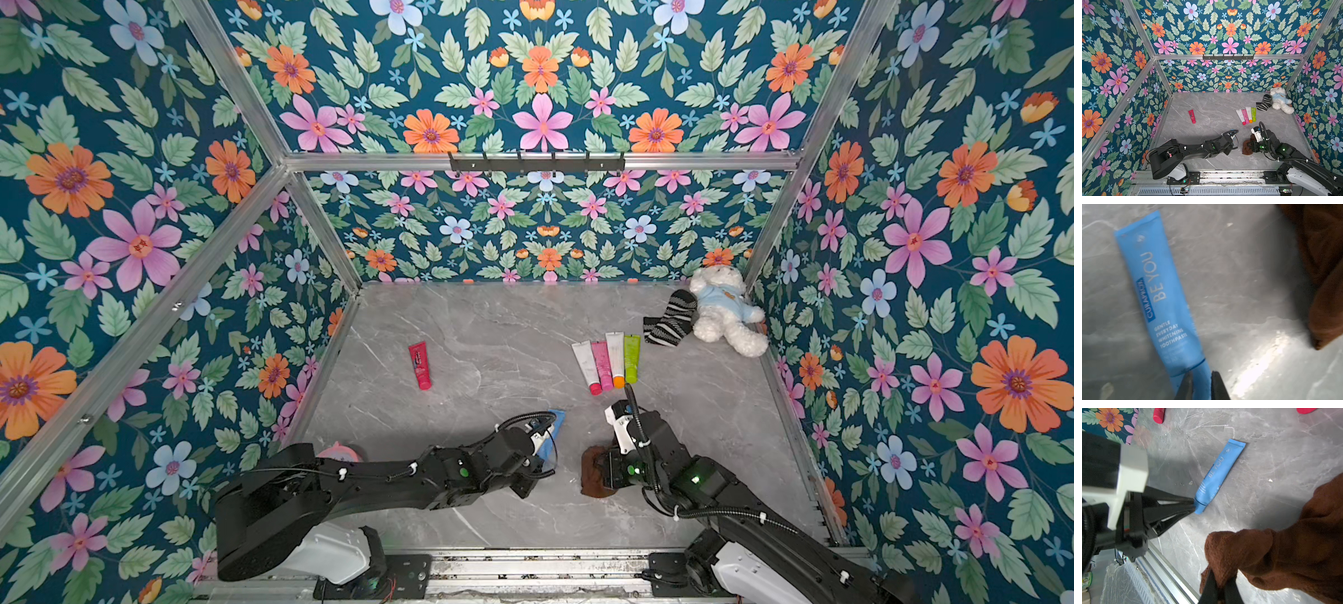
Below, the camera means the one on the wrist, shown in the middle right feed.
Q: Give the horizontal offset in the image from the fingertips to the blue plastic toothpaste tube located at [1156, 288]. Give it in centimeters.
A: Left: 3.7 cm
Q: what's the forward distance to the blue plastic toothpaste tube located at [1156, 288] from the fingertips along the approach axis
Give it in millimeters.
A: 42 mm
